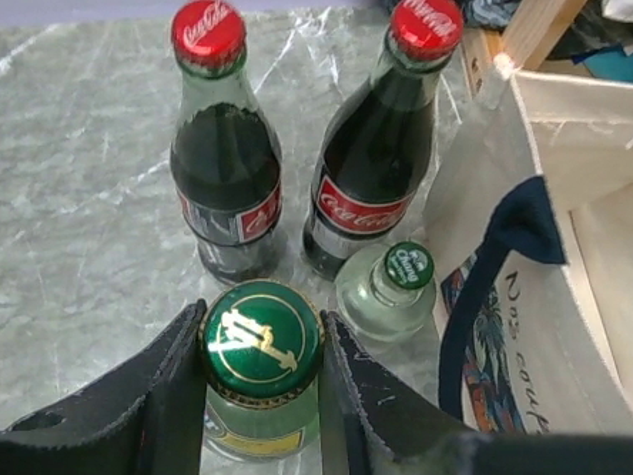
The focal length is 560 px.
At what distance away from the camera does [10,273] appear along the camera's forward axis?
0.449 m

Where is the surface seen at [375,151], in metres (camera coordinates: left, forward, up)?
(-0.029, 0.280, 0.042)

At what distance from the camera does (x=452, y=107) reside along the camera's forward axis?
0.539m

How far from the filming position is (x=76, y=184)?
47.9cm

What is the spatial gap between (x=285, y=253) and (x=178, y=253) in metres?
0.090

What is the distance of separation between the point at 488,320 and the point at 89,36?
0.446m

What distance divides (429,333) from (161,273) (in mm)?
228

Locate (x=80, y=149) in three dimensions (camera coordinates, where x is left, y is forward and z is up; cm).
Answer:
(21.1, 49.1, 7.9)

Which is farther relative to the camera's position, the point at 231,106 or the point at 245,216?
the point at 245,216

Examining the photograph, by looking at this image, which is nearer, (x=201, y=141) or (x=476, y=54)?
(x=201, y=141)

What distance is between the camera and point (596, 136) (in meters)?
0.276

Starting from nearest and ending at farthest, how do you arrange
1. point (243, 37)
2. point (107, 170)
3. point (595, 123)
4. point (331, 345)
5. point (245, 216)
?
point (331, 345) < point (243, 37) < point (595, 123) < point (245, 216) < point (107, 170)

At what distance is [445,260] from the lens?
42.2 centimetres

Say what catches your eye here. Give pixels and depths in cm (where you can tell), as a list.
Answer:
- green-capped bottle (258, 425)
- marble table (7, 194): 47.1 cm

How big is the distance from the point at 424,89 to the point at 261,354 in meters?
0.169

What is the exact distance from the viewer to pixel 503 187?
0.283 meters

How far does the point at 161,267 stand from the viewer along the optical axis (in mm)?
462

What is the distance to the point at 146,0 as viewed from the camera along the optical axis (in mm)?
528
